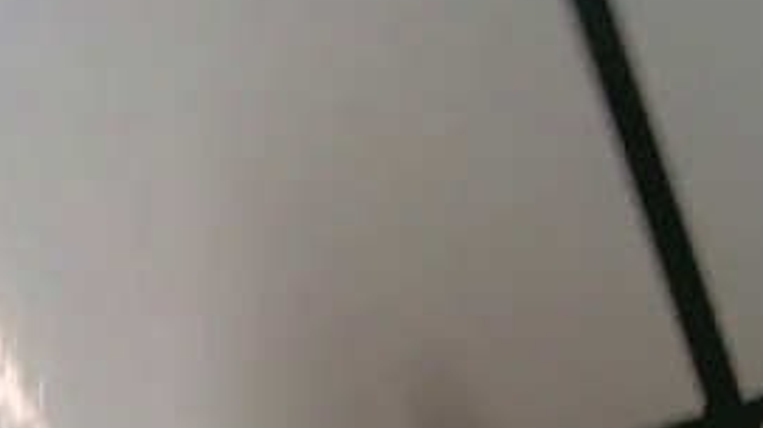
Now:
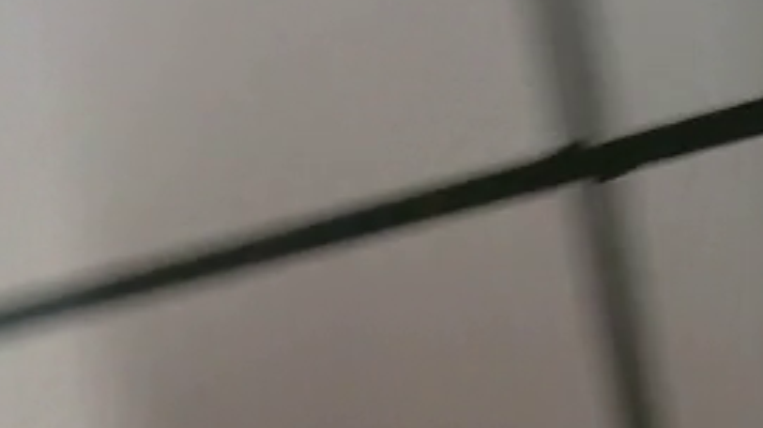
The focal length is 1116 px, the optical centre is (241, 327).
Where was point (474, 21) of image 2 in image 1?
[601, 299]
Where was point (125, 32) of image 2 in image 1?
[268, 338]
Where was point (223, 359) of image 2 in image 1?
out of view
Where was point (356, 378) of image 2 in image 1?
out of view
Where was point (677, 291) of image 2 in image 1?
out of view
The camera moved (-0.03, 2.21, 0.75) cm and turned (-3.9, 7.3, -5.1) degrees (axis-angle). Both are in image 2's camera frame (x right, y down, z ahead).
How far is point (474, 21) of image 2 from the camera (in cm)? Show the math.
Match in image 1: (601, 299)
Lens distortion: small
Without the rotation = (601, 299) rotated by (3.9, -7.3, 5.1) degrees = (455, 250)
Disparity in y = 250 - 21 = 229 px
Pixels from centre = 250 - 327 = -77 px
Depth = (focal length * move down - pixels from centre * move ahead) / disparity = (1116 * 2.21 - (-77) * 0.75) / 229 = (2466.36 - (-57.75)) / 229 = 2524.11 / 229 = 11.0 cm
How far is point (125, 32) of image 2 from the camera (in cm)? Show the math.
Match in image 1: (268, 338)
Lens distortion: small
Without the rotation = (268, 338) rotated by (3.9, -7.3, 5.1) degrees = (128, 258)
Disparity in y = 258 - 32 = 226 px
Pixels from centre = 258 - 327 = -69 px
Depth = (focal length * move down - pixels from centre * move ahead) / disparity = (1116 * 2.21 - (-69) * 0.75) / 226 = (2466.36 - (-51.75)) / 226 = 2518.11 / 226 = 11.1 cm
